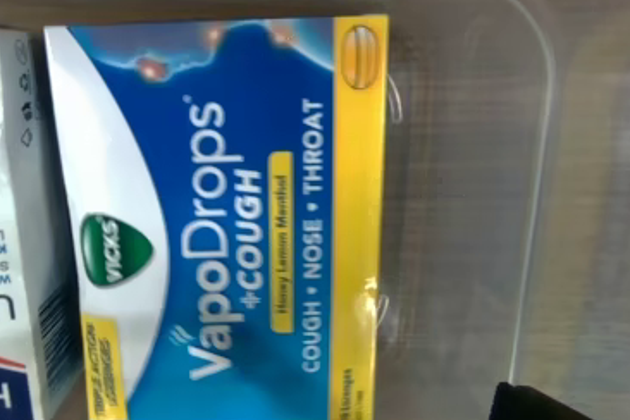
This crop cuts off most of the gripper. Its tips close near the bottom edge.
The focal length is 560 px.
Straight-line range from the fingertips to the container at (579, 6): 14.2 centimetres.
